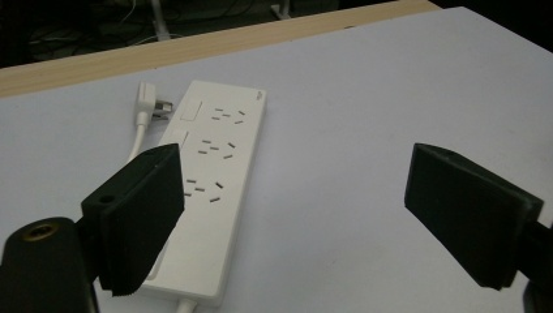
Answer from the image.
[request] How far off is the strip at <215, 171> from whoever took this picture in centimeters? A rough figure will do. Format: JSON
[reply] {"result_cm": 24}
[request] How far off is the plug at <148, 106> from whoever took this picture in centimeters? A rough figure will do. Format: JSON
[reply] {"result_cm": 28}
[request] How far off is point <453, 245> from whoever took this picture in centimeters? A rough figure will do. Format: JSON
[reply] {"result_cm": 8}
[request] How far off is point <33, 24> from whoever took this picture in centimeters? A rough figure will do. Format: JSON
[reply] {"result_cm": 150}
[request] How far off is point <175, 300> from whoever took this picture in centimeters? A rough figure will do. Format: JSON
[reply] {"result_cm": 19}
[request] How far off is point <374, 60> from whoever took this picture in centimeters? A rough figure will do. Format: JSON
[reply] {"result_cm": 41}
